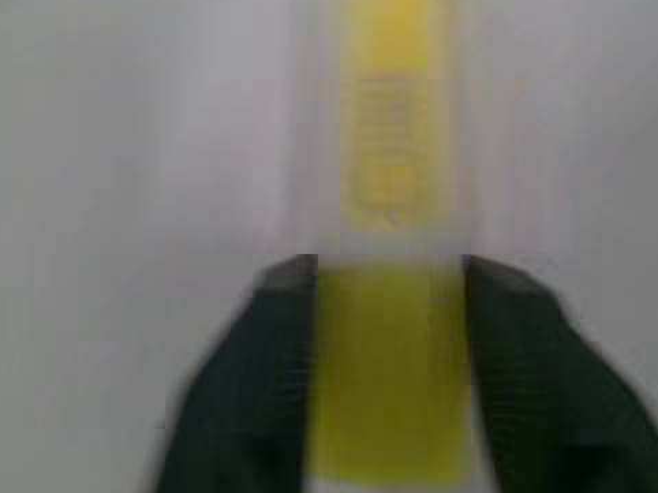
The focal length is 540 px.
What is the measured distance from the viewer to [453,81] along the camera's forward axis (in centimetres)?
9.9

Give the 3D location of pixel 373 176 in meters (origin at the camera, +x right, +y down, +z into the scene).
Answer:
(0.008, -0.012, 0.093)

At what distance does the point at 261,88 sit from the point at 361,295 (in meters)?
0.050

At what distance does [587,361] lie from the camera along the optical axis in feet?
0.218

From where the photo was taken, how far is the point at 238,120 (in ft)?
0.363

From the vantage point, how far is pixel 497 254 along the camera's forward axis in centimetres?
9.9

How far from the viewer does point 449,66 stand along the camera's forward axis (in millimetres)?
98

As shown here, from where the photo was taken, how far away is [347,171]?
0.309 feet

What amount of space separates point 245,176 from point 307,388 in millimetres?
53

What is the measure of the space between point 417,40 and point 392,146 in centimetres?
2.1

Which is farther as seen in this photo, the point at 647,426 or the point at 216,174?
the point at 216,174

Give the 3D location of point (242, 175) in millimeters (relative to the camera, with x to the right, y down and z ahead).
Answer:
(-18, -14, 109)

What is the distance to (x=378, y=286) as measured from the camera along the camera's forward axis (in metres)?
0.089

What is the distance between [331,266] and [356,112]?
0.028m

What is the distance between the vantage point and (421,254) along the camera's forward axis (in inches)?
3.57

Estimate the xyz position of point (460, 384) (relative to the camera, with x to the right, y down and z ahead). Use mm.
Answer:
(21, 22, 86)

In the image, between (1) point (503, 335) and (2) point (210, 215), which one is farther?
(2) point (210, 215)

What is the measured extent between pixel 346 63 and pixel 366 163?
19mm

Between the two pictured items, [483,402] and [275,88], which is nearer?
[483,402]

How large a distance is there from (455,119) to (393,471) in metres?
0.061

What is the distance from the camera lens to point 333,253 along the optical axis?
0.303ft
